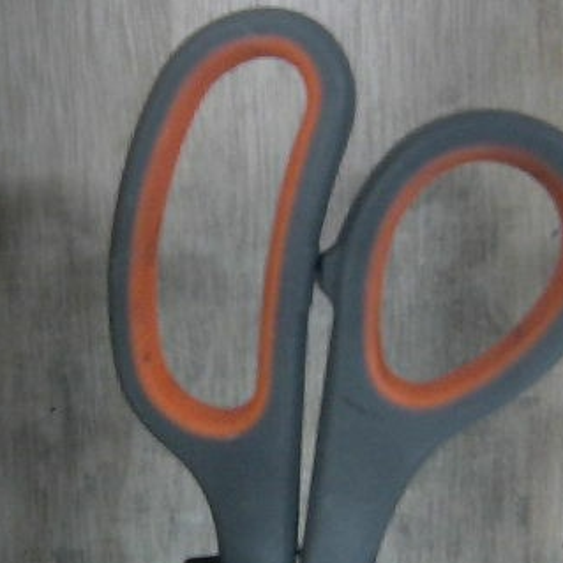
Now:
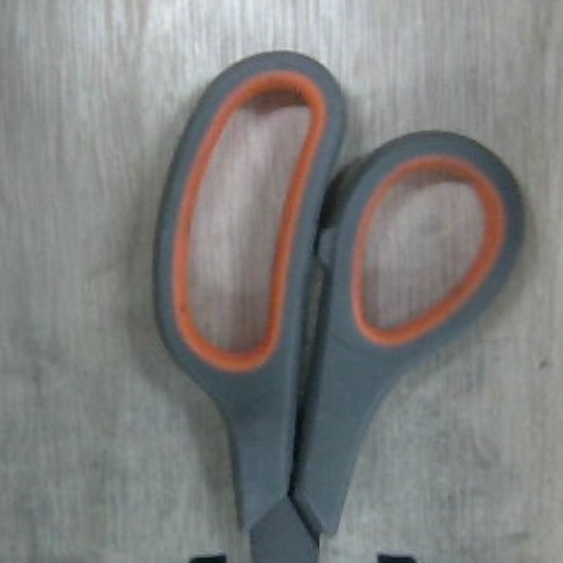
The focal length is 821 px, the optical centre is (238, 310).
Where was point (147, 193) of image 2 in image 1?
hidden
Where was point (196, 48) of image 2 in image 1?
out of view
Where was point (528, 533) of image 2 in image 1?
[538, 399]
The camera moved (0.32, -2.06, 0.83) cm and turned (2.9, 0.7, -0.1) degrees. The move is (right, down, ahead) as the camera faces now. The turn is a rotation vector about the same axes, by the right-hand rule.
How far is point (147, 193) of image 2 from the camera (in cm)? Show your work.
Same point in image 1: hidden, so can't triangulate
Depth by eye ≈ 18.2 cm
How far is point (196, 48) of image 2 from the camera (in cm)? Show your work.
Same point in image 1: out of view, so can't triangulate
Depth by eye ≈ 17.8 cm
